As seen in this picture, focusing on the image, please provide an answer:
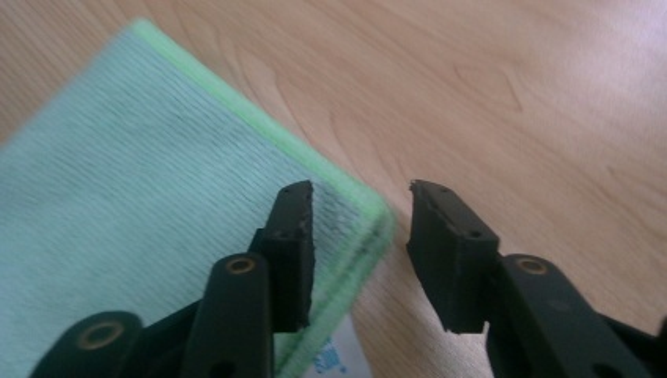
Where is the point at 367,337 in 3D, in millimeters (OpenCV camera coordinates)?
(11, 46, 105)

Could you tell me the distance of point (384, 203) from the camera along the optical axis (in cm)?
10.6

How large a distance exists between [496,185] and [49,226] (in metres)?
0.143

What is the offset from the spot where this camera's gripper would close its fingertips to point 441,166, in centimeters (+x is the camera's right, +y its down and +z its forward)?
(3.1, -1.5, 1.3)

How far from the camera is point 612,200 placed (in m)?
0.121

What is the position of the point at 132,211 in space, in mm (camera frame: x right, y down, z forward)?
(-58, 7, 99)

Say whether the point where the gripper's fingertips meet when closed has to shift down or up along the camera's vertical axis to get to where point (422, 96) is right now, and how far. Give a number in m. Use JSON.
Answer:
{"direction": "up", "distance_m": 0.043}

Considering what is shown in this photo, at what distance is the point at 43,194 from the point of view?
101 millimetres

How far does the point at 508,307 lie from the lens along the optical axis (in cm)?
6.2

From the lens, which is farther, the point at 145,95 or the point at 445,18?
the point at 445,18

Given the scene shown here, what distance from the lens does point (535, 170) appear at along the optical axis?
0.410 ft

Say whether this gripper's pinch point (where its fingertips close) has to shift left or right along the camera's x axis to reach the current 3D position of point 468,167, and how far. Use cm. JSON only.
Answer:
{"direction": "right", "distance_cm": 4.1}

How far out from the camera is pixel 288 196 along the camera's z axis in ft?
0.290

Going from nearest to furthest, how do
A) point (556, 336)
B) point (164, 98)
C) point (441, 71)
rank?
1. point (556, 336)
2. point (164, 98)
3. point (441, 71)

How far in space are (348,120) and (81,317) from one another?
10.3 cm

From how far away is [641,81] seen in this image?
0.139 m

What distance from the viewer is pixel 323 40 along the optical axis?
0.479 ft

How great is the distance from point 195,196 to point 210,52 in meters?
0.074

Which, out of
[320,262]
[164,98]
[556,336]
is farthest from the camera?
[164,98]

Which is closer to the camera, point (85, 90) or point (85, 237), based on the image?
point (85, 237)

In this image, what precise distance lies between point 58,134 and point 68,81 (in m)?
0.033

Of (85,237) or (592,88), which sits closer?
(85,237)

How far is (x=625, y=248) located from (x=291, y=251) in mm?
117

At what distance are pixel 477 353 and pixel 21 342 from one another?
12.5 centimetres

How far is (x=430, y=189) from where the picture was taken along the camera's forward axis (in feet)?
0.297

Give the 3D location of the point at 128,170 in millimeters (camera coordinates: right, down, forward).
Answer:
(-63, -5, 104)

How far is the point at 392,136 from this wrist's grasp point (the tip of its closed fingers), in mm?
34
